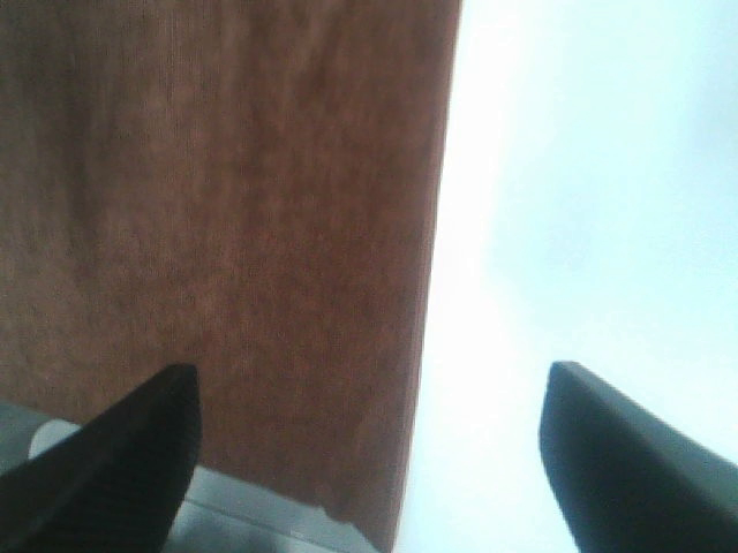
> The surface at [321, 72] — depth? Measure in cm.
Around 25.1 cm.
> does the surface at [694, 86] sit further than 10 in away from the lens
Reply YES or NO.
NO.
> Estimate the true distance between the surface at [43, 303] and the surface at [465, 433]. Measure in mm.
Around 242 mm.
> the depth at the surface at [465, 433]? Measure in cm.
Around 26.5 cm.
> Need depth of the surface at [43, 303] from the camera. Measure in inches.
Around 12.9 in.
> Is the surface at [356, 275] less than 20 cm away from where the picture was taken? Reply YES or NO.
NO.
